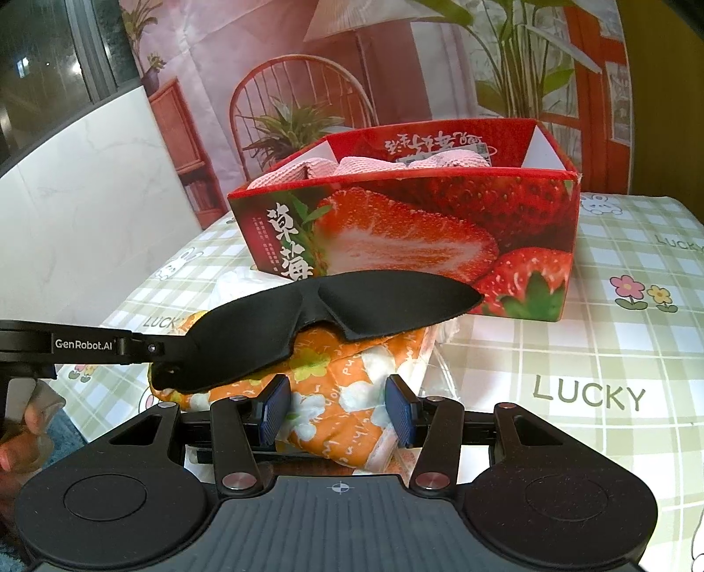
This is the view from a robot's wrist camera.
Q1. Relative to the camera, is point [458, 189] nearer than point [114, 340]?
A1. no

Q2. Relative to the camera, is point [289, 138] nearer than point [551, 419]?
A2. no

Q3. Relative to the camera, is point [491, 377] nearer than point [132, 71]?
A3. yes

Q4. From this vantage point, how far off is point [185, 259]?
A4. Maybe 22.4 in.

Q5. Point [185, 259] is how far from point [551, 419]?
A5. It's about 23.7 in.

